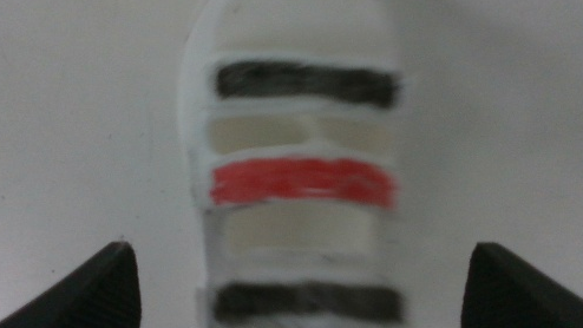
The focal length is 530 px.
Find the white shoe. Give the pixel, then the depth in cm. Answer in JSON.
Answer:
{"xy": [296, 169], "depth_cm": 10.8}

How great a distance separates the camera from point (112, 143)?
5.91 inches

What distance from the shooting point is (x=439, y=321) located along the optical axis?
18.0cm

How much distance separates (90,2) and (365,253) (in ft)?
0.313

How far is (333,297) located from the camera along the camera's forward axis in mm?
113

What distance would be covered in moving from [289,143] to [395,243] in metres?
0.072

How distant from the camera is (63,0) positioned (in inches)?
5.41

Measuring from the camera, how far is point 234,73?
111 millimetres

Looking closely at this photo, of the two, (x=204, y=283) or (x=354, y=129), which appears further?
(x=204, y=283)

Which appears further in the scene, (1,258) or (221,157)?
(1,258)

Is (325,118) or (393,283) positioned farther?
(393,283)

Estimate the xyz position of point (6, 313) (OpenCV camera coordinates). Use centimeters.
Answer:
(-8.7, 4.5, 16.0)

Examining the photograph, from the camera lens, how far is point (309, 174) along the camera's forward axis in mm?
108

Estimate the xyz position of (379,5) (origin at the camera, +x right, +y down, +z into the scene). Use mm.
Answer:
(24, -44, 148)

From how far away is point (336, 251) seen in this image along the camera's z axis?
115mm

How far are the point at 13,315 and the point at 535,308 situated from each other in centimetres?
8.6

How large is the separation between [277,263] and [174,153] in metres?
0.057

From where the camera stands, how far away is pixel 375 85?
0.379 feet
